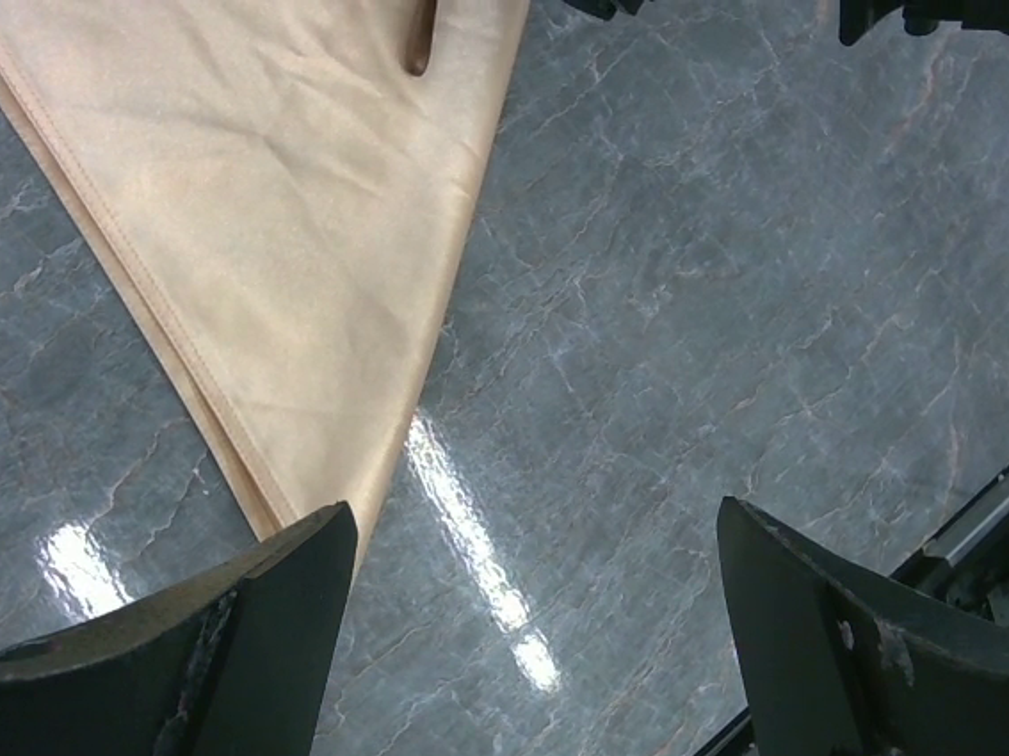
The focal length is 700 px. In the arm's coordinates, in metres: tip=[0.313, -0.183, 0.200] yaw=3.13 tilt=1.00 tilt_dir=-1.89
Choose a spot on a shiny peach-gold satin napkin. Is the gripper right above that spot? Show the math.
Shiny peach-gold satin napkin: pixel (269, 187)
Going straight down, the gripper lands at: (364, 491)
Gap right in the image ≈ -0.043 m
Gap up in the image ≈ 0.133 m
Image right, in the arm's axes = (cos(yaw), sin(yaw)) = (cos(3.13), sin(3.13)) = (-1.000, 0.012)
Image up, in the arm's axes = (-sin(yaw), cos(yaw)) = (-0.012, -1.000)
Move = gap right · image right + gap up · image up = -0.043 · (-1.000, 0.012) + 0.133 · (-0.012, -1.000) = (0.041, -0.134) m
New position = tip + move = (0.313, -0.183) + (0.041, -0.134) = (0.354, -0.317) m
Length of the move = √(0.041² + (-0.134)²) = 0.140 m
Lined up (within 0.02 m)? 0.140 ≥ 0.02, so no
